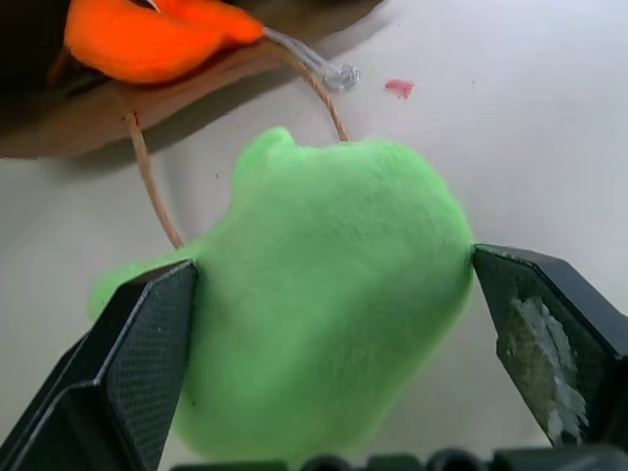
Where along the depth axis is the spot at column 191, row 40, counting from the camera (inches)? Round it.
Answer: Estimated at 7 inches.
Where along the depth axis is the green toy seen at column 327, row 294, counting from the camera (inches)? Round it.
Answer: Estimated at 3 inches.
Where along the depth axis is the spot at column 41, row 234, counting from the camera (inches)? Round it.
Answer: Estimated at 7 inches.
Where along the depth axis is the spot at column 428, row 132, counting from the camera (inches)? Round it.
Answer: Estimated at 7 inches.
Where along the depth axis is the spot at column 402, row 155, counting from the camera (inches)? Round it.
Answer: Estimated at 4 inches.
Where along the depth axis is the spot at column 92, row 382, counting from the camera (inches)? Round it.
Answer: Estimated at 2 inches.
